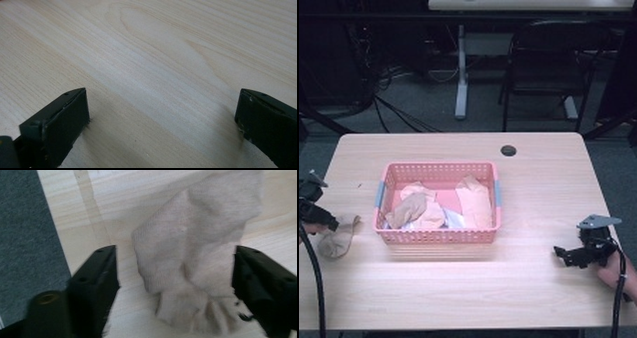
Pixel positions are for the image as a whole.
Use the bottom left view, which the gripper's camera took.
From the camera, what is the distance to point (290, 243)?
0.15 meters

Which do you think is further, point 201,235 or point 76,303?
point 201,235

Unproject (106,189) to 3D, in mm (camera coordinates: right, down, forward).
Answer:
(-31, -48, 149)

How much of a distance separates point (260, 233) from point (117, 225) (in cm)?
11.0

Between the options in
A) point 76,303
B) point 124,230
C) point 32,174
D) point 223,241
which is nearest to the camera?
point 76,303

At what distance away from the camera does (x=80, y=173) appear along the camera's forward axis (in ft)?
0.49

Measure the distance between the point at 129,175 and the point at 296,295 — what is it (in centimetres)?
12.7

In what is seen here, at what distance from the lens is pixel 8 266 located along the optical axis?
83.4cm

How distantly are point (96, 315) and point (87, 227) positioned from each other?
3.76 inches

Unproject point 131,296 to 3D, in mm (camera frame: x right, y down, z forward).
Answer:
(-14, 34, 159)

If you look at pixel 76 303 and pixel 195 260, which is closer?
pixel 76 303

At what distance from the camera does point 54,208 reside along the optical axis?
0.501ft

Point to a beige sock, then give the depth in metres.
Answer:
(198, 253), 0.142 metres

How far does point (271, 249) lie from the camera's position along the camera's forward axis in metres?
0.15

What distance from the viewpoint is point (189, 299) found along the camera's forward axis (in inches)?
6.12

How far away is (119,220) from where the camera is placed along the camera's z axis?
15.2 centimetres

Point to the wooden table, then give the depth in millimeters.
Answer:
(285, 195), 143 millimeters

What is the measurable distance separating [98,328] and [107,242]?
89 mm

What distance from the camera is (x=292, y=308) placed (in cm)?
6.6
